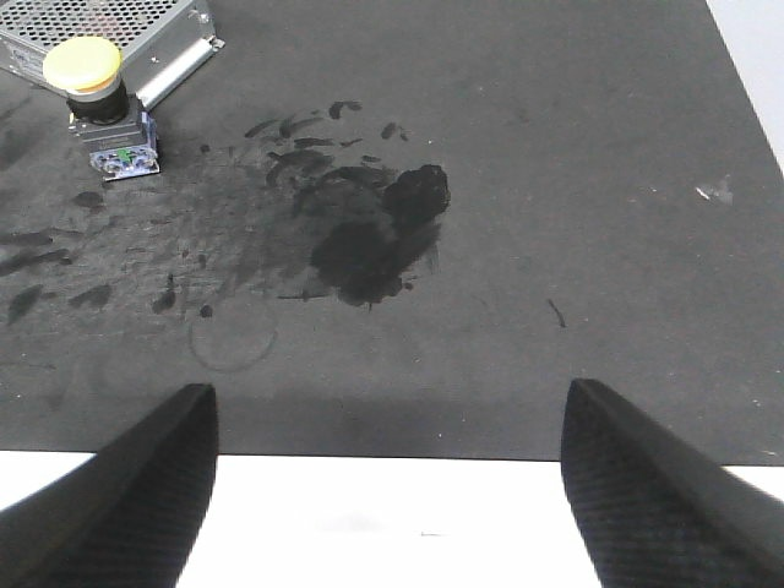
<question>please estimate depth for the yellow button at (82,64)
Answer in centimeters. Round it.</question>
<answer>Close to 31 cm.</answer>
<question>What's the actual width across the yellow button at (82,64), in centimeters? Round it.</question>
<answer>roughly 4 cm</answer>
